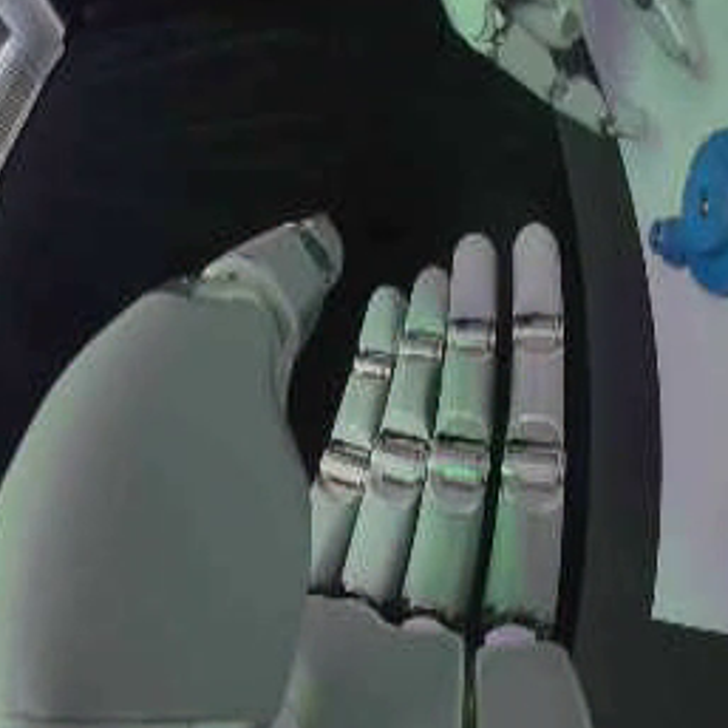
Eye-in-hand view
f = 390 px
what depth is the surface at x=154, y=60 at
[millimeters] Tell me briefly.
The surface at x=154, y=60 has a depth from the camera of 832 mm.
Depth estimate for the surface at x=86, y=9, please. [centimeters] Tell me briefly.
The surface at x=86, y=9 has a depth from the camera of 97.3 cm.
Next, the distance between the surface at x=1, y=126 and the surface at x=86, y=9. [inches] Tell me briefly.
Taking depth into account, the surface at x=1, y=126 and the surface at x=86, y=9 are 20.7 in apart.
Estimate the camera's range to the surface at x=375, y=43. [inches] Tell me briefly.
The z-distance from the camera to the surface at x=375, y=43 is 29.3 in.
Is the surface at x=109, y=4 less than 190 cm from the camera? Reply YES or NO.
YES.
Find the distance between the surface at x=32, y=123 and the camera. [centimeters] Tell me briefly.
The depth of the surface at x=32, y=123 is 85.1 cm.
